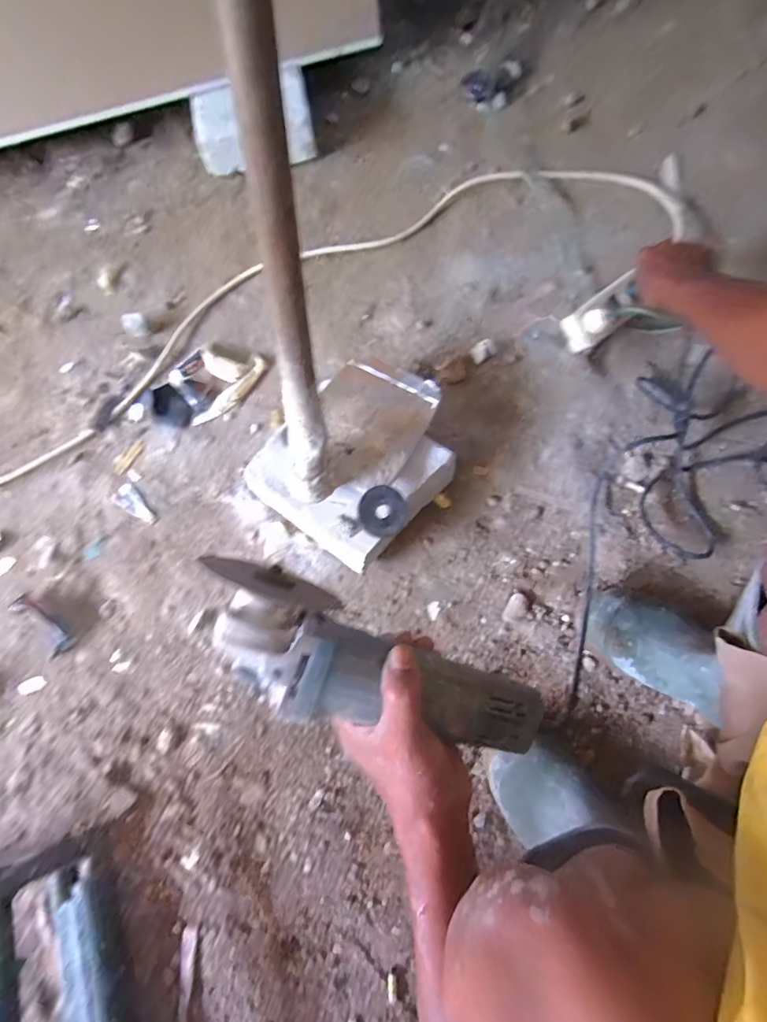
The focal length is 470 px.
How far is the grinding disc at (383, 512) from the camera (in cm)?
61.0
